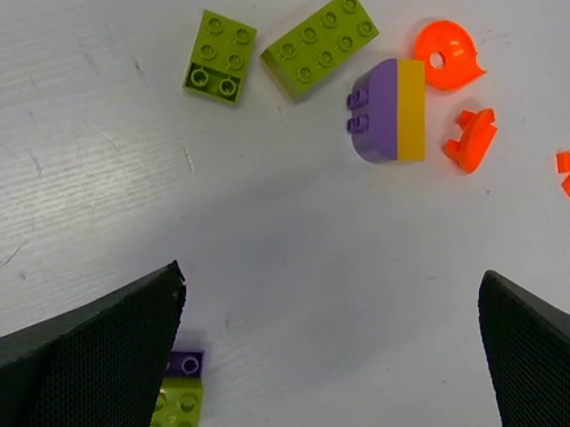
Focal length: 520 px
Q1. Up or down in the image: which way must the purple brick near (371,127) move to reach the lime-green brick near (325,41)?
A) down
B) up
A1. B

Q2. Looking at this photo, which direction (right or left) should the gripper shift to line up with the purple brick near (371,127)?
A) right
B) left
A2. A

